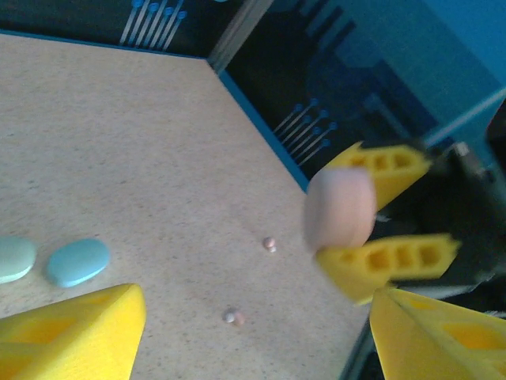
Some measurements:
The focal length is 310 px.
Operator: open gripper how much for the blue oval pod at (80, 260)? No need to be exact. Tell me briefly.
Robot: Around 4 cm, I'd say.
